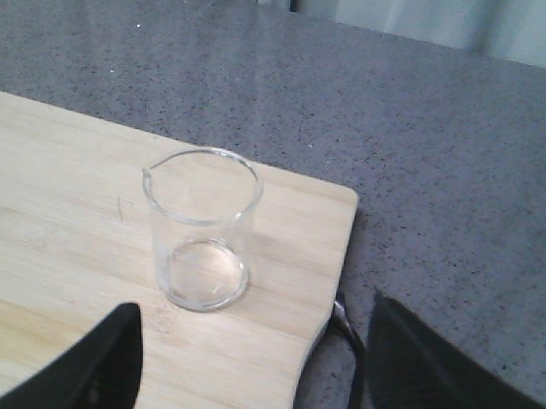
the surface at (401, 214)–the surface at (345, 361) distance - 0.122 m
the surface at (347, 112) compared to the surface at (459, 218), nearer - The surface at (459, 218)
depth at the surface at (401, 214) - 0.319 m
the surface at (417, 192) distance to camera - 0.338 m
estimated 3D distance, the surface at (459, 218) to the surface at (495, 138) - 0.121 m
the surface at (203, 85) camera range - 0.416 m
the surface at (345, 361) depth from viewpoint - 0.231 m
